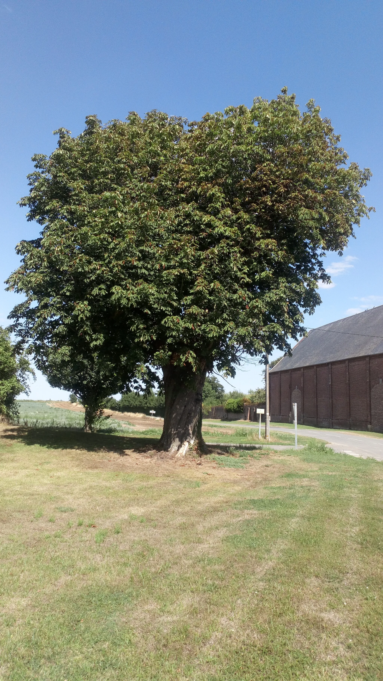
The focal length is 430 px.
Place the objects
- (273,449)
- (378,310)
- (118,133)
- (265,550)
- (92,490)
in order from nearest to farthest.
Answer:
(265,550) < (92,490) < (118,133) < (273,449) < (378,310)

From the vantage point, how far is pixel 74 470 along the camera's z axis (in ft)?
36.9

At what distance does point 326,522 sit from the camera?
6.79 metres

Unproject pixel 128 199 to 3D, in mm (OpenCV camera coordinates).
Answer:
(-1838, -4127, 12773)

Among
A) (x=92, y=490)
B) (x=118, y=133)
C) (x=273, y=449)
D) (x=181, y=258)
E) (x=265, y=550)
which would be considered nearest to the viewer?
(x=265, y=550)

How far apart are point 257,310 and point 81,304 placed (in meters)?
4.90

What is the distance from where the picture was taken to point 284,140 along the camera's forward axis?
13.2 metres

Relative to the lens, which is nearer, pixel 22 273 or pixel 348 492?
pixel 348 492

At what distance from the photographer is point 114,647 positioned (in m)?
3.29

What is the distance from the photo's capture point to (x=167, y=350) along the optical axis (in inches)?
494

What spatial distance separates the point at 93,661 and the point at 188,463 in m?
10.2

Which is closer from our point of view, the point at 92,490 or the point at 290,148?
the point at 92,490

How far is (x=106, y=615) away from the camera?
3756 mm

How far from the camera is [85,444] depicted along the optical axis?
51.5 feet

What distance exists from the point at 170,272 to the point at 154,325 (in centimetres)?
205

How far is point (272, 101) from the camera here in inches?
564

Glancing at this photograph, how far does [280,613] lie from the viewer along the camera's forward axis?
3809 mm

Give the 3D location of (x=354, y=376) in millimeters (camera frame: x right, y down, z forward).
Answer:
(17262, 3854, 45938)

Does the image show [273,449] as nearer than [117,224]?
No

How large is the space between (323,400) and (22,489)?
155 ft

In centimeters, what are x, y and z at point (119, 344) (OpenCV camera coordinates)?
(-223, 13, 1341)

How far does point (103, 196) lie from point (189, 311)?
4044mm

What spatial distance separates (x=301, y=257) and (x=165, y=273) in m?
5.31
